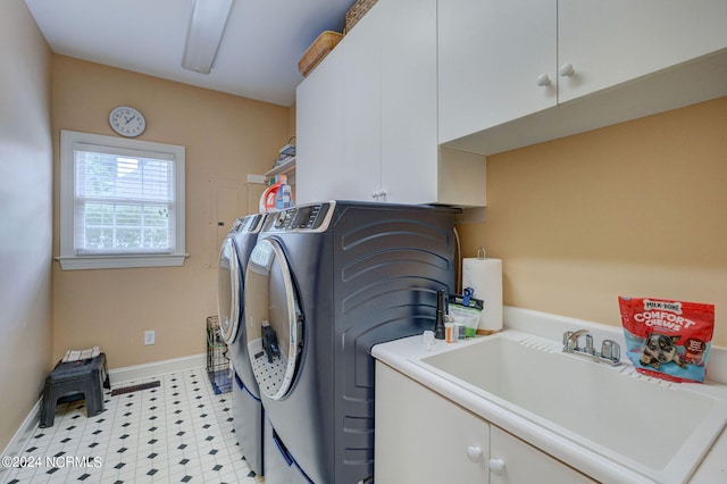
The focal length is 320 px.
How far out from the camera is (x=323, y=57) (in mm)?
2139

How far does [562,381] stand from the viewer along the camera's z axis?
1105 millimetres

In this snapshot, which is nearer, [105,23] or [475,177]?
[475,177]

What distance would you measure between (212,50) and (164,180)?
4.21 feet

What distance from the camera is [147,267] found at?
2932 millimetres

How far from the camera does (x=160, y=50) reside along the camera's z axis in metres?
2.54

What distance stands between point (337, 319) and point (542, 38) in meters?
1.08

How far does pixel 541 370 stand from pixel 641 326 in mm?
350

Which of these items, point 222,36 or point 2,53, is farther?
point 222,36

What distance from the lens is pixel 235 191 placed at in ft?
11.0

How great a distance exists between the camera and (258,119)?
3.47 metres

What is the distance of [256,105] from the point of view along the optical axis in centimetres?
346

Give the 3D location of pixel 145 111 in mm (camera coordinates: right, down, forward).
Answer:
(-2002, -1197, 2918)

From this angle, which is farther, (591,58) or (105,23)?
(105,23)

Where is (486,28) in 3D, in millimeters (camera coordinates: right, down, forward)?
(422, -730, 1086)

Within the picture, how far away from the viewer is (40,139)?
227 centimetres

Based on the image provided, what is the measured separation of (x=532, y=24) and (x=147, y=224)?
324cm

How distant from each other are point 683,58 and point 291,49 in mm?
2479

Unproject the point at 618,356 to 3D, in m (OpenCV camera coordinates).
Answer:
(0.83, 0.37, 1.03)

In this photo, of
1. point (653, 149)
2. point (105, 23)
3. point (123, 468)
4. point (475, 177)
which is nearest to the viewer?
point (653, 149)

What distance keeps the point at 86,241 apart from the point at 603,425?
11.8 feet

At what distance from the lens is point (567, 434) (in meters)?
0.64

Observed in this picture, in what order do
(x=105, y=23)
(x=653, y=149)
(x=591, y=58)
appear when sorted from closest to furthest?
(x=591, y=58), (x=653, y=149), (x=105, y=23)
